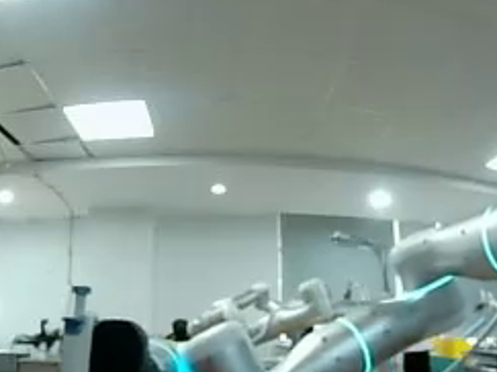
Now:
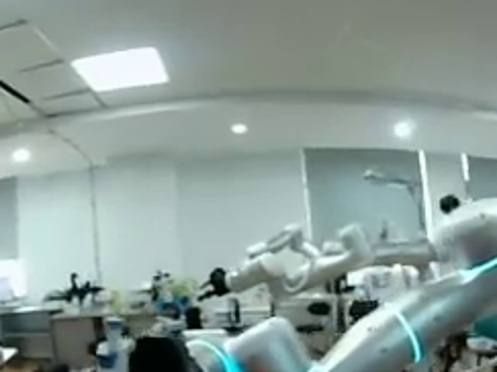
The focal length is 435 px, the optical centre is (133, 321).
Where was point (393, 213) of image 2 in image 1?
[359, 275]
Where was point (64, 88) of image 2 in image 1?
[53, 134]
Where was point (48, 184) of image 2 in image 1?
[28, 229]
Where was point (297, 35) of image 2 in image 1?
[281, 99]
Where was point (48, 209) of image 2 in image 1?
[25, 253]
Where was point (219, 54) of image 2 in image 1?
[205, 113]
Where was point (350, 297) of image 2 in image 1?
hidden
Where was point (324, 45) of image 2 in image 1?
[306, 111]
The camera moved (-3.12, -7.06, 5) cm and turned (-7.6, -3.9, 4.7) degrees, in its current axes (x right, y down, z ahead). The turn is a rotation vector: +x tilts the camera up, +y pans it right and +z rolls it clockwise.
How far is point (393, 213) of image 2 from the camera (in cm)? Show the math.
Same point in image 1: (359, 275)
Lens distortion: too large to triangulate
Depth by eye ≈ 458.9 cm
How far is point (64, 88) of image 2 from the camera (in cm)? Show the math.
Same point in image 1: (53, 134)
Lens distortion: too large to triangulate
Depth by eye ≈ 305.9 cm
